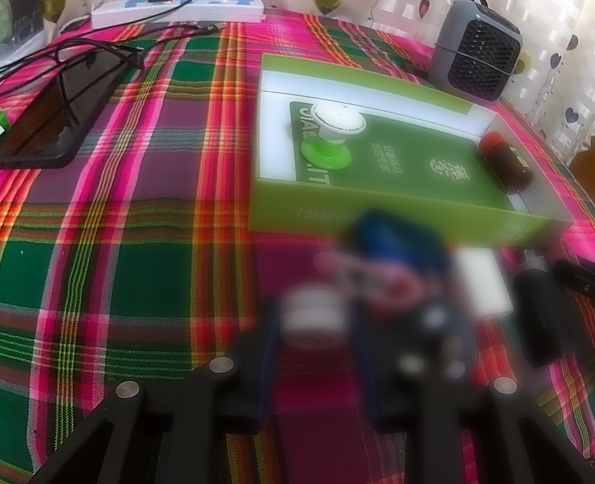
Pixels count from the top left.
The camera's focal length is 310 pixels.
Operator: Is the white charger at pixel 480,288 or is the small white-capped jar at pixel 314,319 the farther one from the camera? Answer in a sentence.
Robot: In terms of distance to the camera, between the white charger at pixel 480,288 and the small white-capped jar at pixel 314,319 the larger belongs to the white charger.
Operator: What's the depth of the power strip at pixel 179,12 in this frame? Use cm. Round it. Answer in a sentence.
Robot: Relative to the camera, the power strip at pixel 179,12 sits at a depth of 31cm.
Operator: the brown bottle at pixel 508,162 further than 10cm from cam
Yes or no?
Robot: yes
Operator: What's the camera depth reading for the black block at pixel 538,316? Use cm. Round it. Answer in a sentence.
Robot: The distance from the camera to the black block at pixel 538,316 is 14cm.
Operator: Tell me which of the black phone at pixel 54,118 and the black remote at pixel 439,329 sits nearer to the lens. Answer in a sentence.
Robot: In the depth comparison of the black phone at pixel 54,118 and the black remote at pixel 439,329, the closer one is the black remote.
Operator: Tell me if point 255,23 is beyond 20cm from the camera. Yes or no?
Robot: yes
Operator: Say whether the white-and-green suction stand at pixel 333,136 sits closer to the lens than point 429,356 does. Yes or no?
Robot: no
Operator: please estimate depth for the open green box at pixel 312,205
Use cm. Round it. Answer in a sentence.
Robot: The open green box at pixel 312,205 lies at roughly 13cm from the camera.
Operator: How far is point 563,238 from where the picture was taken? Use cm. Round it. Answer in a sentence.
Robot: From the lens, point 563,238 is about 17cm away.
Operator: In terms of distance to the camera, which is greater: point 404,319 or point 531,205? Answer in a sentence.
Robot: Of the pair point 404,319 and point 531,205, the one farther out is point 531,205.
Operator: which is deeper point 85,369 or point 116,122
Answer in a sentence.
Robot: Looking at point 85,369 and point 116,122, the one further back is point 116,122.
